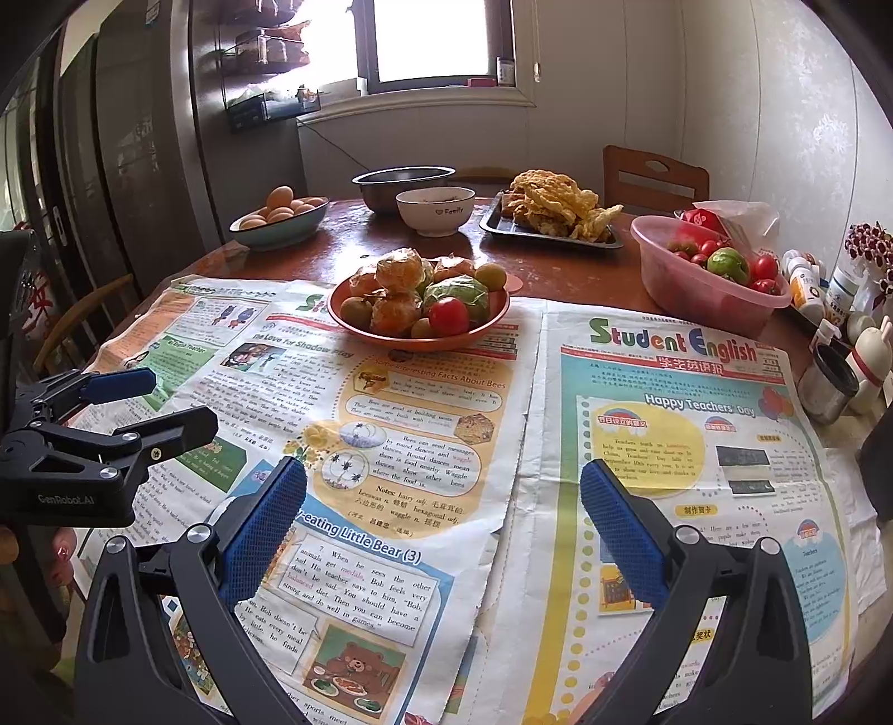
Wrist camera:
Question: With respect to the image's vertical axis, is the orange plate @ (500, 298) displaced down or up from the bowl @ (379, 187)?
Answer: Down

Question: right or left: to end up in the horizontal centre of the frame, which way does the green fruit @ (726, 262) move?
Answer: Left

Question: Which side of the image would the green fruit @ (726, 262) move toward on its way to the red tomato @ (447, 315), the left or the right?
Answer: Left

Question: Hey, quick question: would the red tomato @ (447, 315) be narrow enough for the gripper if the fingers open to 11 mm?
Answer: No

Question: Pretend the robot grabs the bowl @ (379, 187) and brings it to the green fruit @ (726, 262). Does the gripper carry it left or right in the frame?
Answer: Right

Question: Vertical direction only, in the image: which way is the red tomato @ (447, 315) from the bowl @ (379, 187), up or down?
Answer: Down

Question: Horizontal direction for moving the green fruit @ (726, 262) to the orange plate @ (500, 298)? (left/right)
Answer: Left

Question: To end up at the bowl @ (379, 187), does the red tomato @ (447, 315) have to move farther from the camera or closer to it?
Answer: Farther

